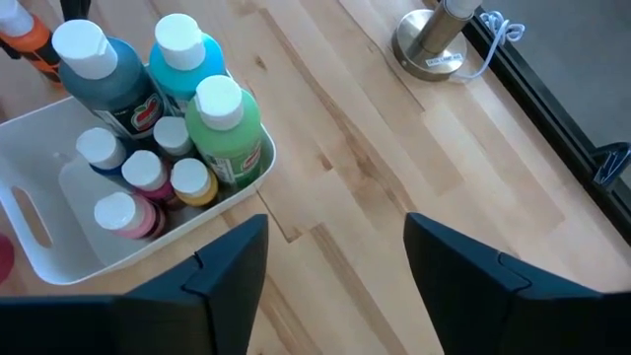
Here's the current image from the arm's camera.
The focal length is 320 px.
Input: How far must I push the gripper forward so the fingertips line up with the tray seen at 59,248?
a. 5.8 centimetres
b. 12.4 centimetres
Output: b. 12.4 centimetres
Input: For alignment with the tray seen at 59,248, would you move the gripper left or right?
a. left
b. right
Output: a. left
